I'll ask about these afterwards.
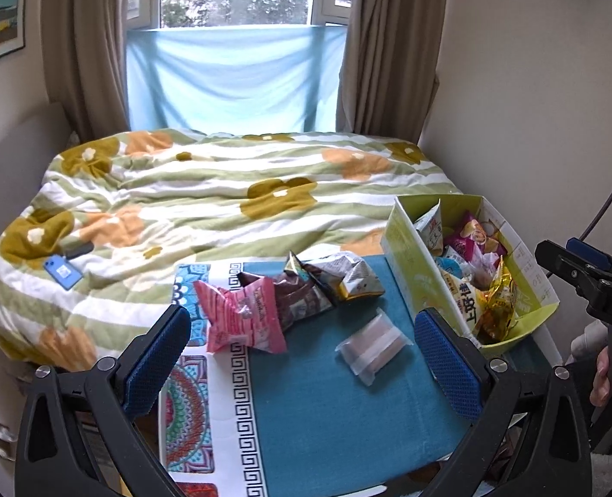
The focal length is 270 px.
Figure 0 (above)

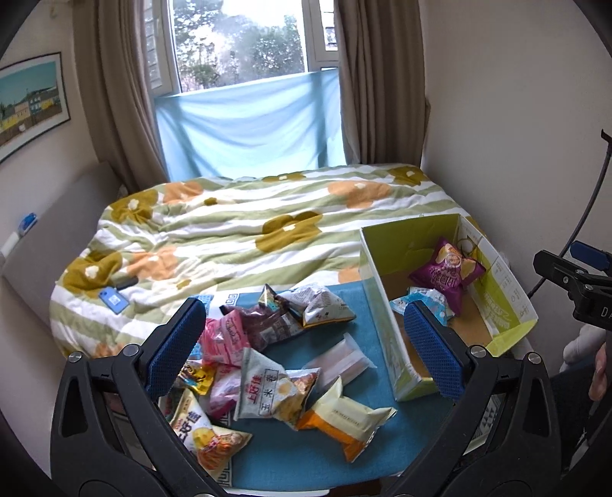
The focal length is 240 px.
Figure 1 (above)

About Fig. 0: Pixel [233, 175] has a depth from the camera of 1000 mm.
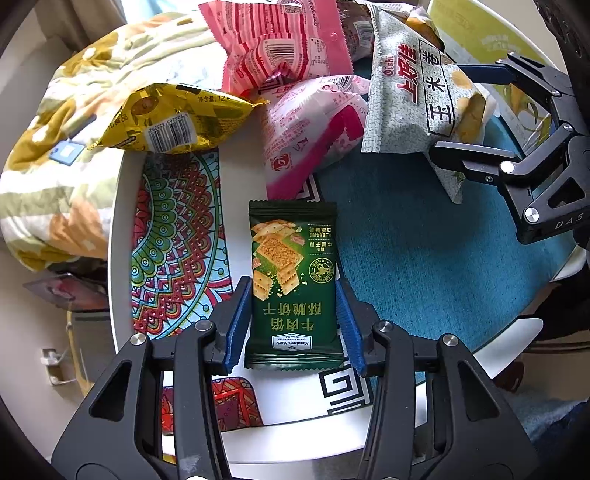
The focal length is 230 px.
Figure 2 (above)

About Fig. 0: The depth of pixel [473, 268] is 442 mm.
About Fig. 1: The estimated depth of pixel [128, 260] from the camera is 847 mm.
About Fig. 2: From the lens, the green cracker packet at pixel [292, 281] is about 114 mm away.
